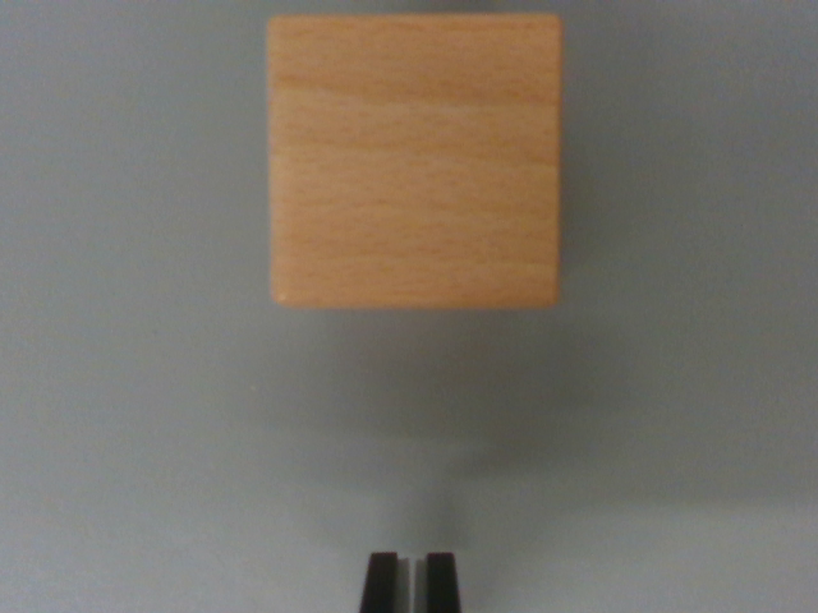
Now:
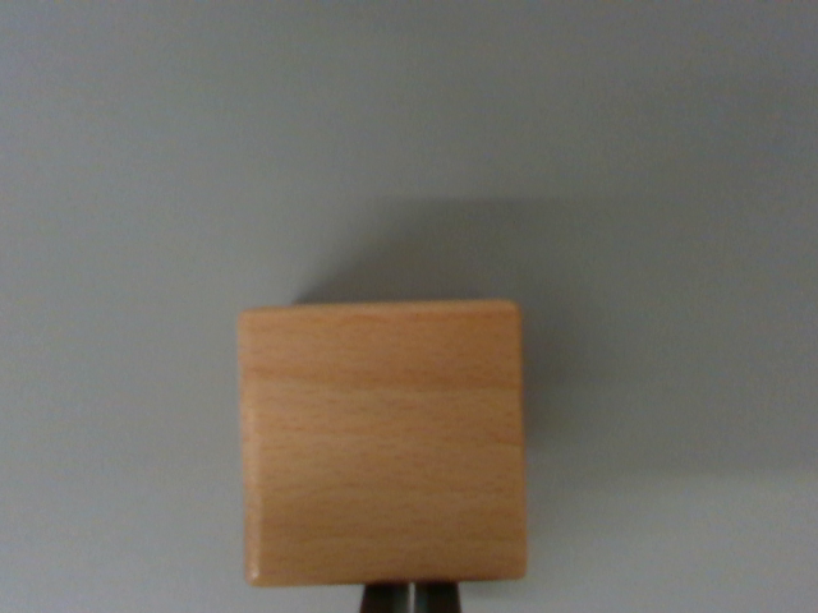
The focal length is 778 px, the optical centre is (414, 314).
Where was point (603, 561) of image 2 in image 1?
[630, 158]
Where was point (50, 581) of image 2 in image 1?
[61, 175]
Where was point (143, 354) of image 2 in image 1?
out of view
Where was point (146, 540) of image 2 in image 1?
[160, 134]
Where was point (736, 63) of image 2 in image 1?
out of view
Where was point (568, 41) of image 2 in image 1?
out of view
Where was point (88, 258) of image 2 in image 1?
out of view
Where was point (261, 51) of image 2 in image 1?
out of view
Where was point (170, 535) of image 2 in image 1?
[185, 129]
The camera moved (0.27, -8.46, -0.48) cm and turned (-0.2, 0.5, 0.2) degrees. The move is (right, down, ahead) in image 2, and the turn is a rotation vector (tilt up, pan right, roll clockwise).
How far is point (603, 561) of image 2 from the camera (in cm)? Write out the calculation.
Same point in image 1: (630, 158)
Lens distortion: small
Corrected for the turn = (630, 158) rotated by (0.2, -0.5, -0.2) degrees = (622, 155)
Parallax in y = 155 - 561 = -406 px
Pixels from centre = 155 - 314 = -159 px
Depth = (focal length × move down - pixels from centre × move ahead) / parallax = (778 × (-8.46) - (-159) × (-0.48)) / (-406) = (-6581.88 - 76.32) / (-406) = -6658.2 / (-406) = 16.4 cm
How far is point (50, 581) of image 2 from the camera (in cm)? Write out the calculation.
Same point in image 1: (61, 175)
Lens distortion: small
Corrected for the turn = (61, 175) rotated by (0.2, -0.5, -0.2) degrees = (52, 173)
Parallax in y = 173 - 581 = -408 px
Pixels from centre = 173 - 314 = -141 px
Depth = (focal length × move down - pixels from centre × move ahead) / parallax = (778 × (-8.46) - (-141) × (-0.48)) / (-408) = (-6581.88 - 67.68) / (-408) = -6649.56 / (-408) = 16.3 cm
